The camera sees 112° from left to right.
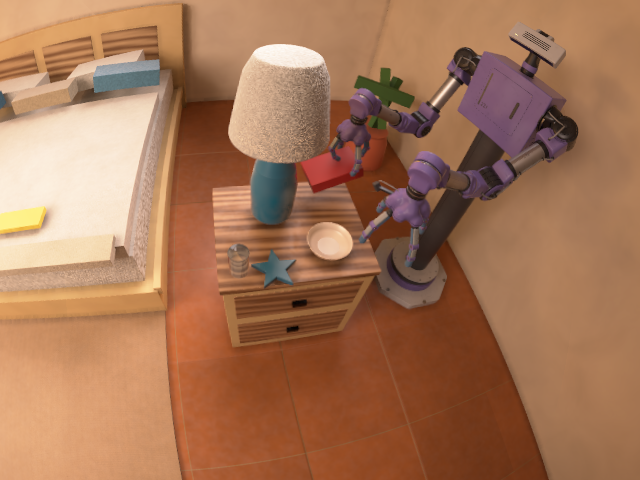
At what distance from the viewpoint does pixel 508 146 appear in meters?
1.093

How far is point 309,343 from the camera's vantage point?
1.675 meters

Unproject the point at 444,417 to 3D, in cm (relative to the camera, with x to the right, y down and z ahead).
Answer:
(67.7, 96.5, 150.9)

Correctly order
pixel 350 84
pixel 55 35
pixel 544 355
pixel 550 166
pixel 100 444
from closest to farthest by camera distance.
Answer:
pixel 100 444
pixel 550 166
pixel 544 355
pixel 55 35
pixel 350 84

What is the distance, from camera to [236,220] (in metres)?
1.293

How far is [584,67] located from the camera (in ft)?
3.396

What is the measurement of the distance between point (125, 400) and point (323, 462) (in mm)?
1007

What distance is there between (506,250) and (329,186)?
1.215 metres

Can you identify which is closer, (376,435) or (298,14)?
(376,435)

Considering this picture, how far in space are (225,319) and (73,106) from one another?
197.9 cm

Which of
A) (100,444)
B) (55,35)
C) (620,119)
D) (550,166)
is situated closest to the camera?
(620,119)

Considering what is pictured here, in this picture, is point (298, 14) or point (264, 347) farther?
point (298, 14)

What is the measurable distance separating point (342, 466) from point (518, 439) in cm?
109.4

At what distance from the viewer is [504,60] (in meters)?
1.011

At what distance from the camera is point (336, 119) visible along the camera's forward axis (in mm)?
3095

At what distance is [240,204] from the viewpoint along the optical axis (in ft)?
4.427

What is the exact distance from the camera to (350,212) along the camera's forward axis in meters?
1.430

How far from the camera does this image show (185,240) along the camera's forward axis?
193.0 centimetres

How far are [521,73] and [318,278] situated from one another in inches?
43.44

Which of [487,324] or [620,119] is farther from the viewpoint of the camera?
[487,324]

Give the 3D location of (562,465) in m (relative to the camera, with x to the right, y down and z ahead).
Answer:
(1.411, 1.312, 1.202)

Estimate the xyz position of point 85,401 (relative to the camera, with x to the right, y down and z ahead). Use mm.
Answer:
(-1180, 812, 1205)

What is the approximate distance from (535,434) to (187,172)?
3.009 m
